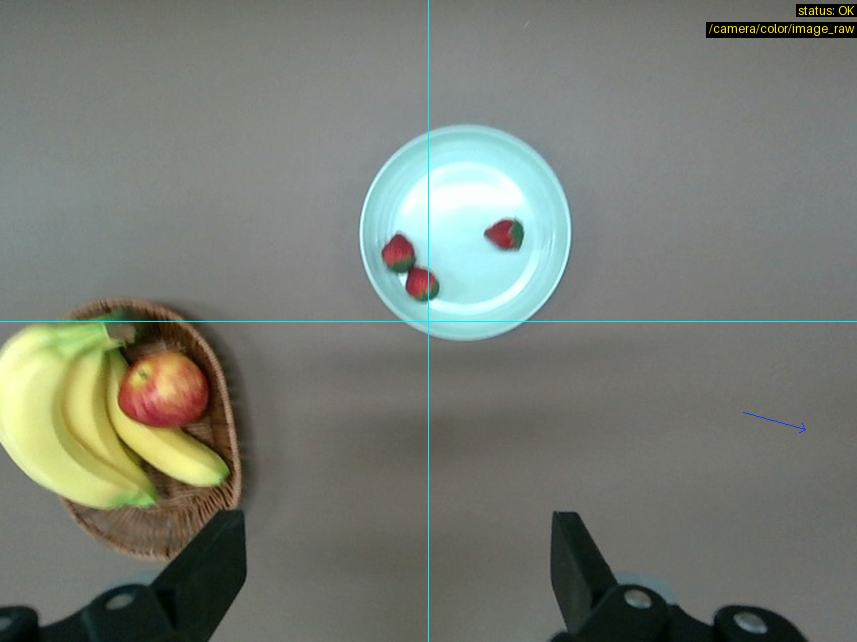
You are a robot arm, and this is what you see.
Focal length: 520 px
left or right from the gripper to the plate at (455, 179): Right
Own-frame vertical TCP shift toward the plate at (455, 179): Up
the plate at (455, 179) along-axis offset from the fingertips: 35 cm
